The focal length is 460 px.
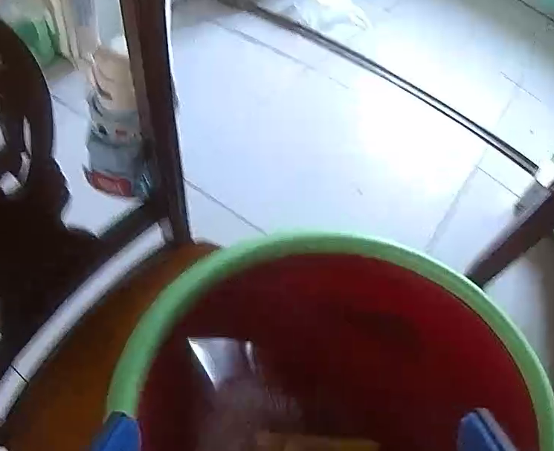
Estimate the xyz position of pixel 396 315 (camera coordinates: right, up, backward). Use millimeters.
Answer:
(81, -60, -298)

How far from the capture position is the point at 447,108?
139.6cm

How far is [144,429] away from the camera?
0.213 metres

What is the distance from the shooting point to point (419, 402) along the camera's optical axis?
0.326m

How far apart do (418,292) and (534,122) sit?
1.509m

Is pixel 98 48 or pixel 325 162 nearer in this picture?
pixel 98 48

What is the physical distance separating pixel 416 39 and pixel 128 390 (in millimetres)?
1724

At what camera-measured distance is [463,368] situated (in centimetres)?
27.8

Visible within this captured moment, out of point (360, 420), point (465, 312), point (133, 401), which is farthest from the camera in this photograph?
point (360, 420)

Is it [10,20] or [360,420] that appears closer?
[360,420]

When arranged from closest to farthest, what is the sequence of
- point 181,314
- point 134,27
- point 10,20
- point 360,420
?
point 181,314 < point 134,27 < point 360,420 < point 10,20

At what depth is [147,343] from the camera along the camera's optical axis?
21.3cm

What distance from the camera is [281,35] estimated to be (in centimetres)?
149.0

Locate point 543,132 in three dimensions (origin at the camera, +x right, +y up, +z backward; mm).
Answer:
(951, 371, -1437)

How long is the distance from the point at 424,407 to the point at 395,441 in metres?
0.049

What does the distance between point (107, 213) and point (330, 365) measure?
827 millimetres

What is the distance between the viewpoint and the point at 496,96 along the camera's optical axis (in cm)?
149.1

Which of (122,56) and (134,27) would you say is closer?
(134,27)

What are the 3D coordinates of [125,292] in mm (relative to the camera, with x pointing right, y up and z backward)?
(-173, -72, -496)

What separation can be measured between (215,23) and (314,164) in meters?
0.709

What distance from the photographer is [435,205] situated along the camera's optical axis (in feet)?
3.819

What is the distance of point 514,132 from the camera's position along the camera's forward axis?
139.7cm

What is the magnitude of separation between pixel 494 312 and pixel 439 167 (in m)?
1.068
